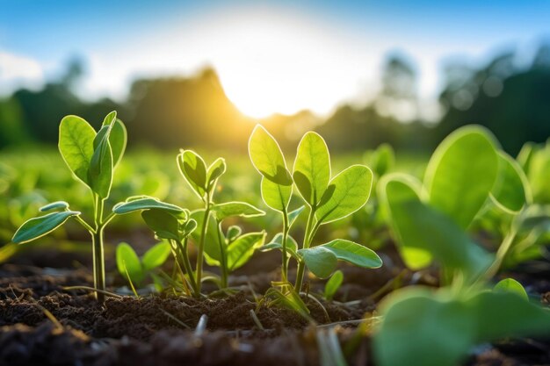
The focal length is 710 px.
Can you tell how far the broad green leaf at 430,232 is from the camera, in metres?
I'd say 0.246 metres.

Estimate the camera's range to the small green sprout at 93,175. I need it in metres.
I'd say 0.343 metres.

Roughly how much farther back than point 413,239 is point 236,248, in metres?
Estimated 0.135 metres.

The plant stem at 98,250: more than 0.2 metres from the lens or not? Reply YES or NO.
YES

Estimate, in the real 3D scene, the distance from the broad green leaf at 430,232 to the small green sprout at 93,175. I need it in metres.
~0.173 metres

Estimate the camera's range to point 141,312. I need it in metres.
I'd estimate 0.344 metres.

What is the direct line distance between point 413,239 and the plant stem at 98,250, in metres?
Around 0.187 metres.

